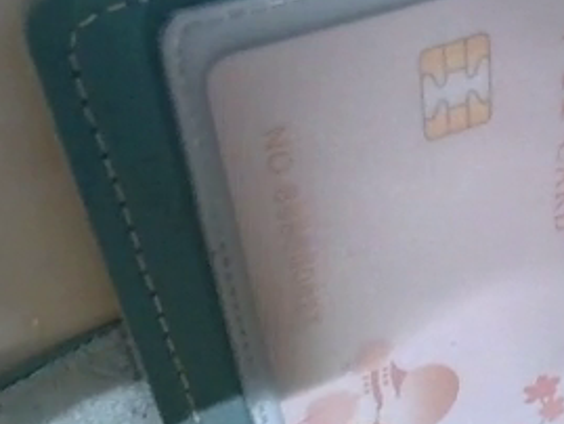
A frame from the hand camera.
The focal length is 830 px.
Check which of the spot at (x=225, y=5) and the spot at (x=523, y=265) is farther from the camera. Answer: The spot at (x=523, y=265)
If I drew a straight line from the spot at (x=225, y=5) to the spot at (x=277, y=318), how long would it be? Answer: 1.5 inches
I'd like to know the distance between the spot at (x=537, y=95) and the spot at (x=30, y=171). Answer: 2.3 inches
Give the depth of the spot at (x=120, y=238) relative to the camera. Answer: 3.6 inches
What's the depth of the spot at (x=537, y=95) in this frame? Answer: 3.8 inches
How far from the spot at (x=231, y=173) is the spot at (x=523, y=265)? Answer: 1.7 inches
